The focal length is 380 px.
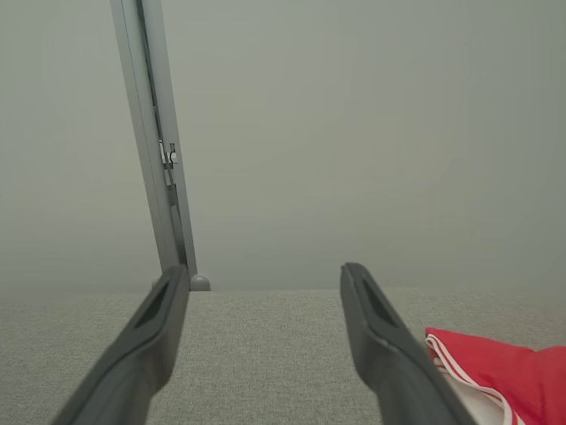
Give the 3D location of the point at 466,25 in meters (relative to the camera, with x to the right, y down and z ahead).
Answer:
(0.261, -0.266, 0.570)

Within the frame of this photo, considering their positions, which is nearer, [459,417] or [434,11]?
[459,417]

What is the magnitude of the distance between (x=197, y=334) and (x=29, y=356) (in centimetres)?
15.0

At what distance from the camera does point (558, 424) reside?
208mm

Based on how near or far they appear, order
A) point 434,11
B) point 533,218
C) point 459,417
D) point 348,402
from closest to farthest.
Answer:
point 459,417 → point 348,402 → point 434,11 → point 533,218

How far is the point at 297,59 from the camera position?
0.596 m

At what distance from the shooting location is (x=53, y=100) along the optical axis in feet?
2.028

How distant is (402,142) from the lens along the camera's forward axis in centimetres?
62.7

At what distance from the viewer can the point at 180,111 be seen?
2.067ft

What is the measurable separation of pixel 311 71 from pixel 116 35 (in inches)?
12.06

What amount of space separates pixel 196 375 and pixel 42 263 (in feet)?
1.975

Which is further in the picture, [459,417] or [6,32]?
[6,32]

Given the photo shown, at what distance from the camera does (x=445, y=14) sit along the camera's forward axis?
1.860 feet

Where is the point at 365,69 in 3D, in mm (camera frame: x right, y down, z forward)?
(123, -215, 595)

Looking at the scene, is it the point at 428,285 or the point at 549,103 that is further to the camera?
the point at 428,285

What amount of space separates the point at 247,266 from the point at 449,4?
1.709ft

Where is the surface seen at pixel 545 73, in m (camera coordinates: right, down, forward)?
(0.385, -0.203, 0.584)

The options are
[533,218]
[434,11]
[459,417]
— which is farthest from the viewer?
[533,218]

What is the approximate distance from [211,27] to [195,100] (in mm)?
109

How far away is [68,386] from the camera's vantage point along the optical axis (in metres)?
0.272

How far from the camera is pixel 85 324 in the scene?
0.362 meters

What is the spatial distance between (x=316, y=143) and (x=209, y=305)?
345 millimetres

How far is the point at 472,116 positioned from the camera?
23.99 inches
